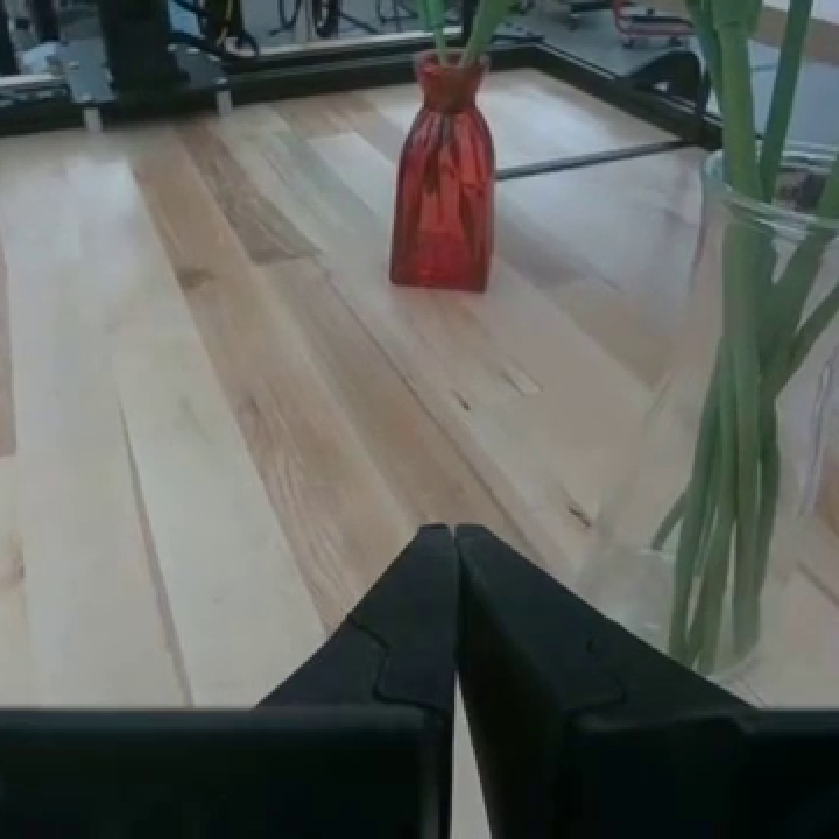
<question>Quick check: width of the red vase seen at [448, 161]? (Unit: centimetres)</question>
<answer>4.6 centimetres.</answer>
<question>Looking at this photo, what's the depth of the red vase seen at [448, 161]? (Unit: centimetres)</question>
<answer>36.0 centimetres.</answer>
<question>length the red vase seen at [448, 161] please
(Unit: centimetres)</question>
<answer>10.6 centimetres.</answer>
